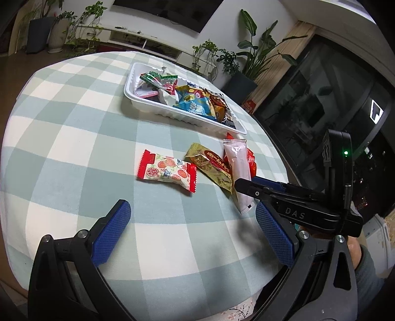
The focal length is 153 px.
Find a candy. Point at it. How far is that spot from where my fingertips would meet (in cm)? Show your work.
Where the fingertips would meet: at (193, 197), depth ≈ 13.1 cm
Candy: at (167, 172), depth ≈ 16.6 cm
Forward = object depth - fingertip depth = 16.6 - 13.1 = 3.5 cm
Right of the fingertips ≈ -2.9 cm
Down from the fingertips ≈ -1.9 cm
Total distance = √(forward² + right² + down²) = √(3.5² + (-2.9)² + (-1.9)²) = 4.9 cm
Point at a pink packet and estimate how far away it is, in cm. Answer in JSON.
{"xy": [238, 168], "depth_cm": 21.0}
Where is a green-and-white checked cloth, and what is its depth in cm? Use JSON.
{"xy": [74, 138], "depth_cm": 14.1}
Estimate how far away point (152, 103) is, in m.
0.22
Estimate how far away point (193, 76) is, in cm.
55.4
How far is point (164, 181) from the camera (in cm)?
16.6
